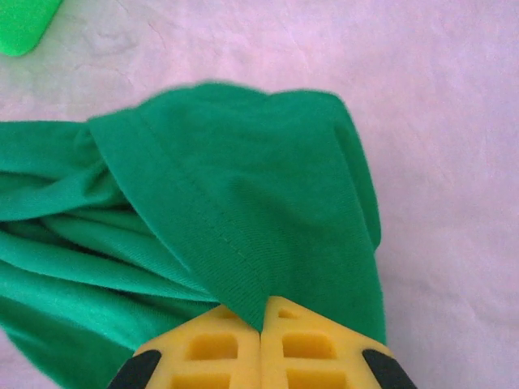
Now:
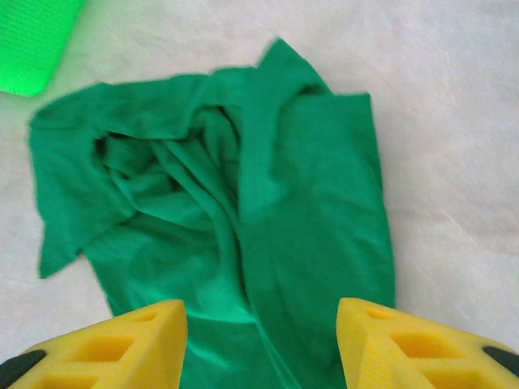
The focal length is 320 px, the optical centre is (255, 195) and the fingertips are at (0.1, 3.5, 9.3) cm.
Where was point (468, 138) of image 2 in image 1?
[496, 217]
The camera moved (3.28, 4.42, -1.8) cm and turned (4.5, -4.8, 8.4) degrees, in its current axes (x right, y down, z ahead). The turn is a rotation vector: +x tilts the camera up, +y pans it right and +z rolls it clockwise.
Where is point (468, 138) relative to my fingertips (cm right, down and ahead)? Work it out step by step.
Match in image 1: (496, 217)
Lens distortion: small
Without the rotation = (496, 217) rotated by (-4.5, 4.8, -8.4) degrees = (545, 204)
Disparity in x = 545 − 468 = 77 px
Pixels from centre = 545 − 255 = 290 px
Depth = (focal length × move right − pixels from centre × move ahead) ÷ disparity = (320 × 3.28 − 290 × (-1.8)) ÷ 77 = (1049.6 − (-522)) ÷ 77 = 1571.6 ÷ 77 = 20.4 cm
Right of the camera = (x − centre x) × depth ÷ focal length = (468 − 255) × 20.4 ÷ 320 = 13.6 cm
Down from the camera = (y − centre y) × depth ÷ focal length = (138 − 195) × 20.4 ÷ 320 = -3.6 cm
From the fingertips = (right, down, depth) − fingertips = (13.6, -3.6, 20.4) − (0.1, 3.5, 9.3) = (13.5, -7.1, 11.1) cm
Between the fingers? no
